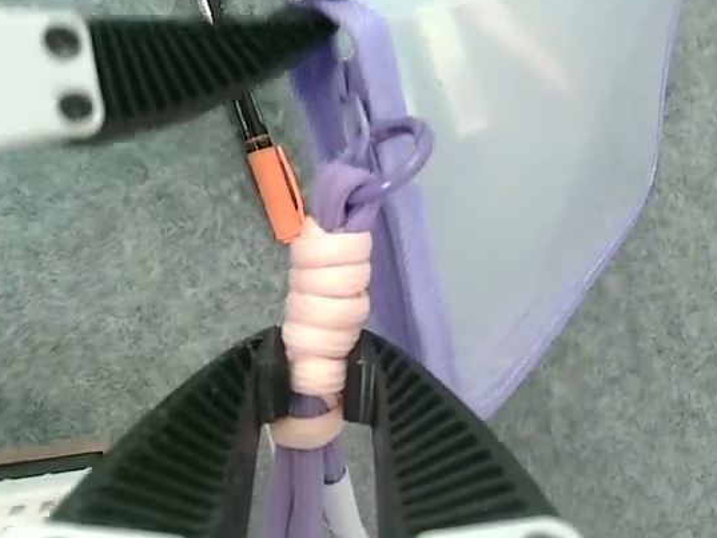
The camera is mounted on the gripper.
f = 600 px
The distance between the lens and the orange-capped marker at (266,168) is 251 millimetres.
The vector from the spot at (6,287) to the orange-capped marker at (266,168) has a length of 114 millimetres.
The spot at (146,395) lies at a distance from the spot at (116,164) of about 98 millimetres.
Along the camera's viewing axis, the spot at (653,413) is 325 millimetres out.
